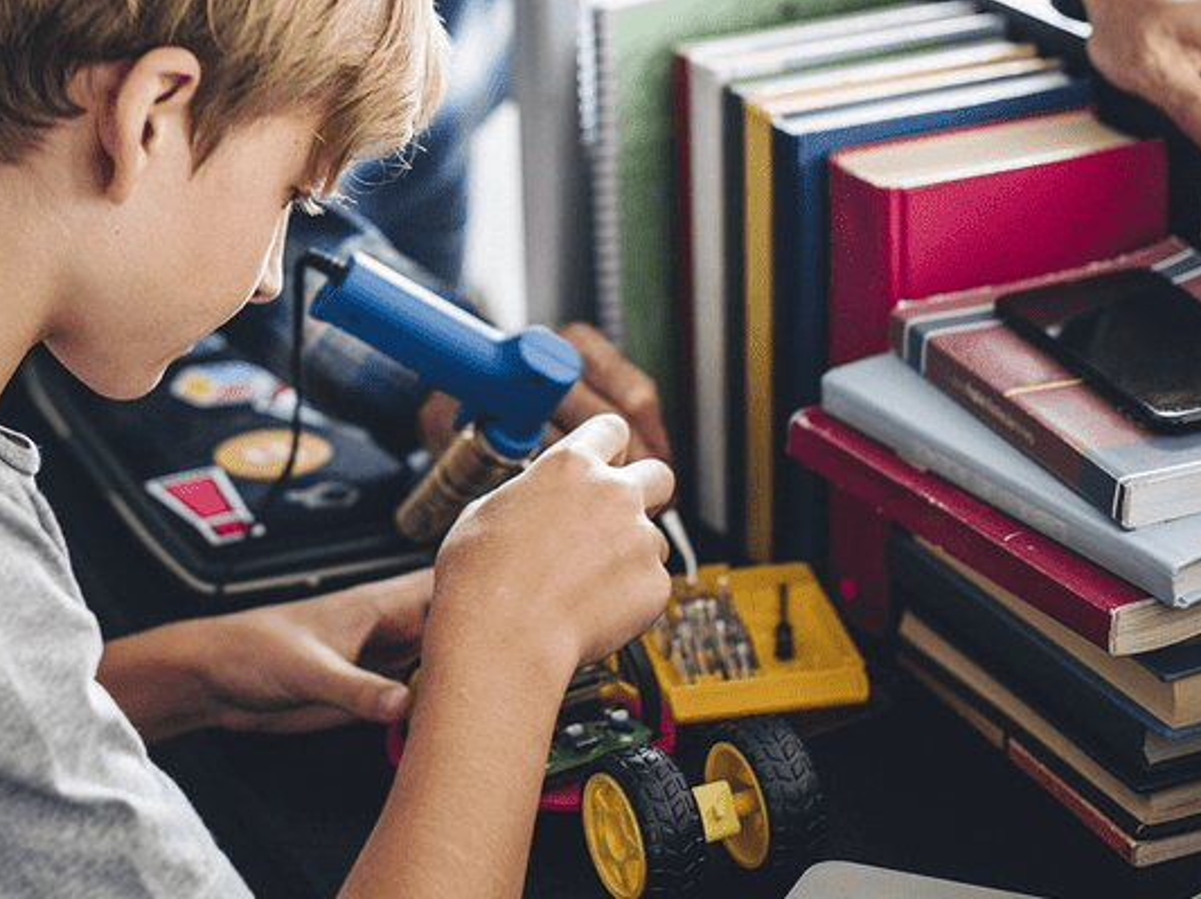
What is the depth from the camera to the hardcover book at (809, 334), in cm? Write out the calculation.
Edge pixels: (1067, 72), (771, 558)
Actual size parallel to the image plane ≈ 33.6 cm
Apparent size = √((1067 − 771)² + (558 − 72)²) = 569 px
Focal length ≈ 1930 px
Distance = focal length × actual size ÷ apparent size = 1930 × 33.6 ÷ 569 = 114.0 cm
